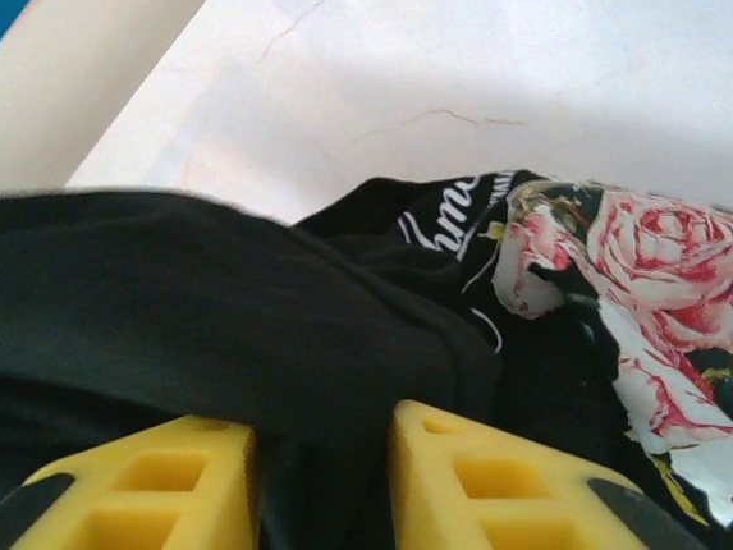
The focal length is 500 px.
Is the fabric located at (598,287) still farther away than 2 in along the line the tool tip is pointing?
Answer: yes
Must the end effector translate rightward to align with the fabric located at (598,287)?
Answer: yes
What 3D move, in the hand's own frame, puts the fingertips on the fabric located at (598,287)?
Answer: right: 3.9 in, down: 1.0 in, forward: 3.5 in
